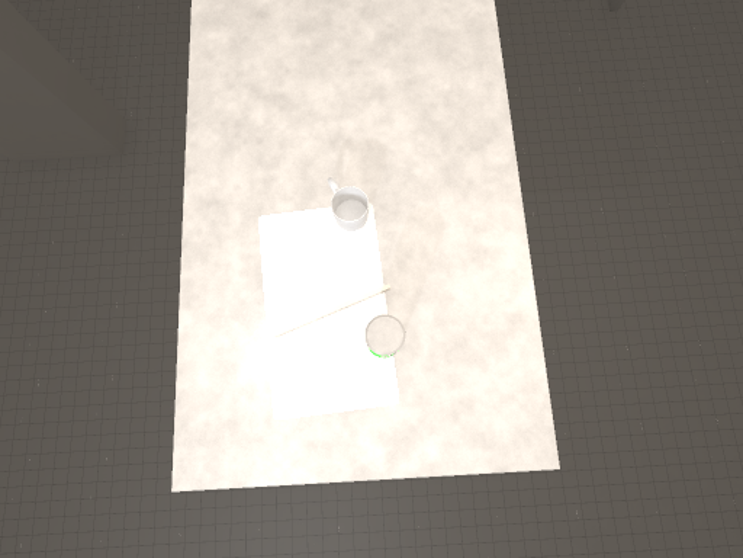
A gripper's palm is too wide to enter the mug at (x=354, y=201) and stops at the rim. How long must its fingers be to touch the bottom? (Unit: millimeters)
57
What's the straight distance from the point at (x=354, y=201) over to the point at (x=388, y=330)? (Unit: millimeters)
300
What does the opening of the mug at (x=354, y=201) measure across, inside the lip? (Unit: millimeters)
68
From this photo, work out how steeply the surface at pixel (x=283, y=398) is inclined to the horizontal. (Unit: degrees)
0
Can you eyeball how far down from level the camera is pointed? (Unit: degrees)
78
